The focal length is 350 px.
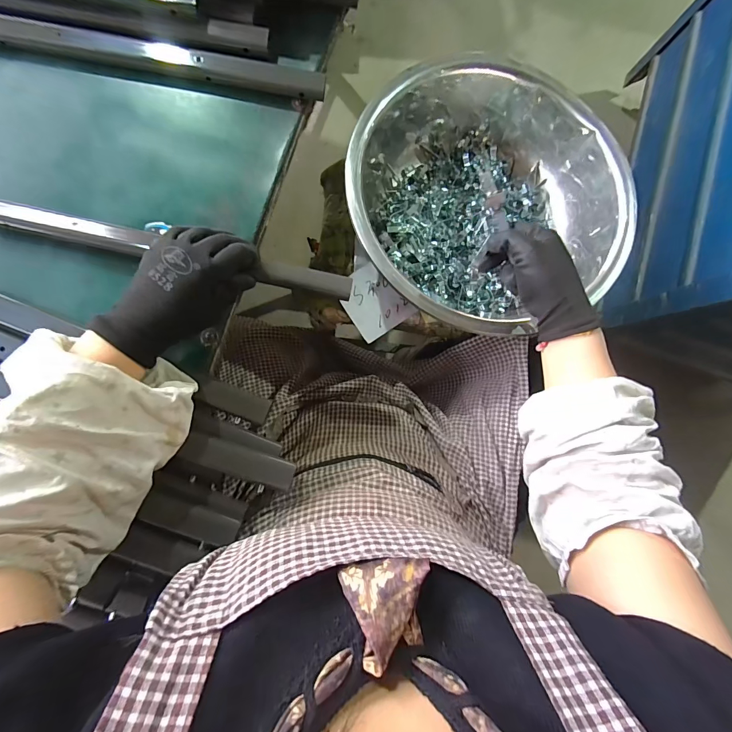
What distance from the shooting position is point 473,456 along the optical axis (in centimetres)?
47.8

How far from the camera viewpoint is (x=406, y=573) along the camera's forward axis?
19.4cm

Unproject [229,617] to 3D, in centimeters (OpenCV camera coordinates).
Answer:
(-7.3, 13.4, 18.7)

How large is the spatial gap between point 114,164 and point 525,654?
0.555 meters

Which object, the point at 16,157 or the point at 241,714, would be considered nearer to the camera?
the point at 241,714

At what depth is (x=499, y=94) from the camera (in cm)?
51.1

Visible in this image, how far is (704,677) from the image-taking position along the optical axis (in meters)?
0.181

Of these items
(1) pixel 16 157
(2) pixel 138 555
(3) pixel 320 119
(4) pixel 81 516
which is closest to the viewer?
(4) pixel 81 516

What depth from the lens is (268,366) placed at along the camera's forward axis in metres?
0.566

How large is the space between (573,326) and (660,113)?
121.2 centimetres

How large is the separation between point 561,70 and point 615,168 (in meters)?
1.428

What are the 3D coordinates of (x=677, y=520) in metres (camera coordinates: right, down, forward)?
(0.251, 0.124, 0.282)

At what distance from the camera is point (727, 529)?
135.1cm

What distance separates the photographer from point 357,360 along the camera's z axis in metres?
0.666

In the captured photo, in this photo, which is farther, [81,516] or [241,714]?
[81,516]

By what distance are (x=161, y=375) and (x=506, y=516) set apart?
0.440 metres

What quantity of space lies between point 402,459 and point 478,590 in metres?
0.242

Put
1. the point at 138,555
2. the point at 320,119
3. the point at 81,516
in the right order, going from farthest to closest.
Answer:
the point at 320,119
the point at 138,555
the point at 81,516

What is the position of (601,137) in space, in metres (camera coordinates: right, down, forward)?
(0.328, -0.319, 0.489)

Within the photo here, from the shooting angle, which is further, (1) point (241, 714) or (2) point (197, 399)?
(2) point (197, 399)

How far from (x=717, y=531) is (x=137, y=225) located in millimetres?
2062

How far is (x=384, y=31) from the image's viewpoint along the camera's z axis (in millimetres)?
1281

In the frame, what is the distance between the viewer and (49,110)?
0.376 meters
